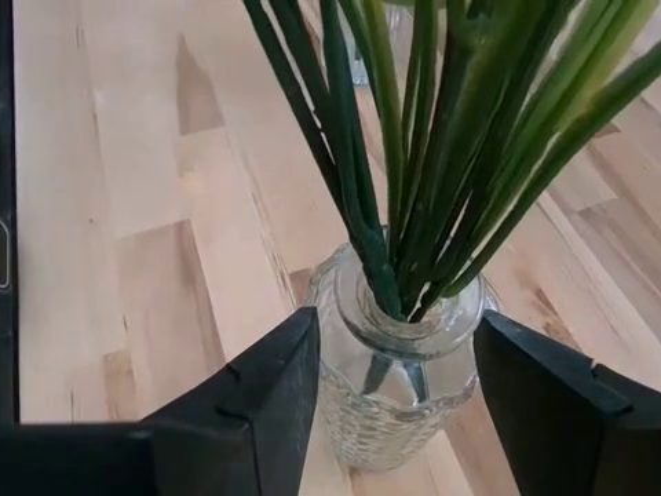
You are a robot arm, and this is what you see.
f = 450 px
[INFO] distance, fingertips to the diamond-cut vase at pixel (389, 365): 0.011 metres
